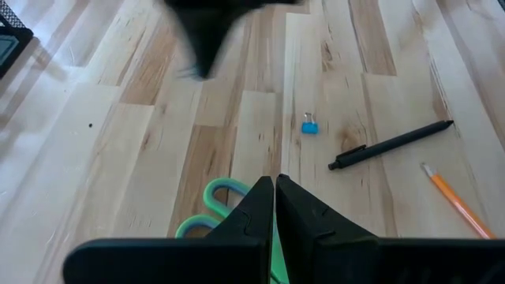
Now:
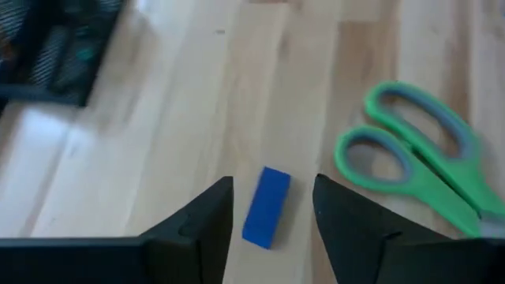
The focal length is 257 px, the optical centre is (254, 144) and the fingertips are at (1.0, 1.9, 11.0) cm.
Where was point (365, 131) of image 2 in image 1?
[200, 220]
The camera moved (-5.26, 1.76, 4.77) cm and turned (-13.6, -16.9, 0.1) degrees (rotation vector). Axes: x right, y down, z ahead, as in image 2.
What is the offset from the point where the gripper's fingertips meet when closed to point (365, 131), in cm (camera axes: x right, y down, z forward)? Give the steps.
Same point in image 1: (200, 220)
Lens distortion: small
Without the rotation = (200, 220) rotated by (13.6, 16.9, -0.1) degrees = (278, 156)
Shift in x = 278 − 365 = -87 px
Pixels from centre = 278 − 254 = 24 px
Depth = (focal length × move right − pixels from centre × move ahead) ÷ shift = (257 × (-5.26) − 24 × 4.77) ÷ (-87) = (-1351.82 − 114.48) ÷ (-87) = -1466.3 ÷ (-87) = 16.9 cm
Right of the camera = (x − centre x) × depth ÷ focal length = (365 − 254) × 16.9 ÷ 257 = 7.3 cm
Down from the camera = (y − centre y) × depth ÷ focal length = (131 − 144) × 16.9 ÷ 257 = -0.9 cm
From the fingertips = (right, down, depth) − fingertips = (7.3, -0.9, 16.9) − (1.0, 1.9, 11.0) = (6.3, -2.8, 5.9) cm
Between the fingers? no
